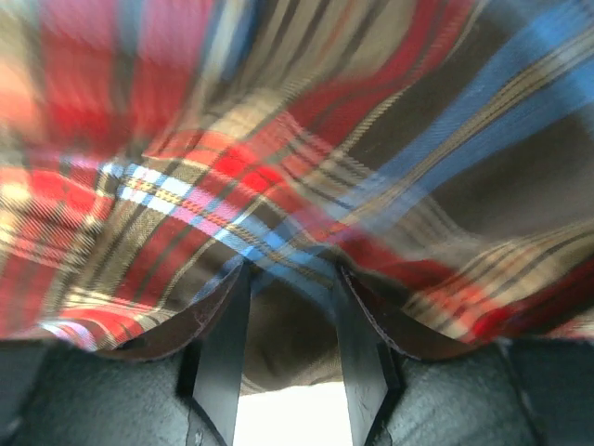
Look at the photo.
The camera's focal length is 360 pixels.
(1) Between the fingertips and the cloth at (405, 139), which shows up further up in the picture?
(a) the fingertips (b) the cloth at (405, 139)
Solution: (b)
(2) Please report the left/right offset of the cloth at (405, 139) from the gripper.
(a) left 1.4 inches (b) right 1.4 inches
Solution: (b)
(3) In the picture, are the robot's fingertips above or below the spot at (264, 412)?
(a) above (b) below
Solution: (a)
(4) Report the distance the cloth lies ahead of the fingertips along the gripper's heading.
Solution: 0.3 inches.
